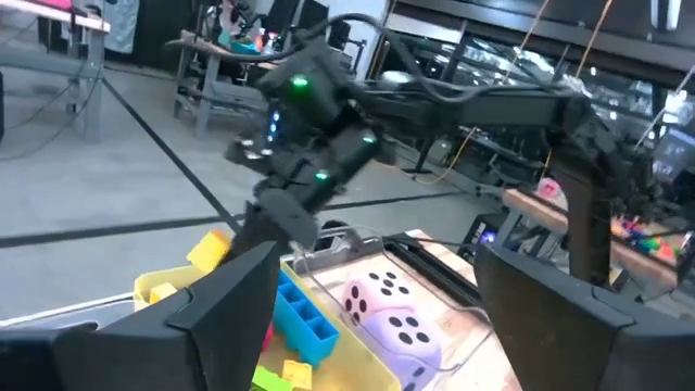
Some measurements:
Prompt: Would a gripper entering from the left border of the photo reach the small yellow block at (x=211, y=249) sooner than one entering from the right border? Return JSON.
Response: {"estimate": "yes"}

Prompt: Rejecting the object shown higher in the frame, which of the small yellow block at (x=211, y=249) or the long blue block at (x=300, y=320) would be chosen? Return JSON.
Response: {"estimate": "the long blue block"}

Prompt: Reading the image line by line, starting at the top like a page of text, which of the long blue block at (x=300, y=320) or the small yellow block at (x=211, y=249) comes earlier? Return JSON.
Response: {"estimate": "the small yellow block"}

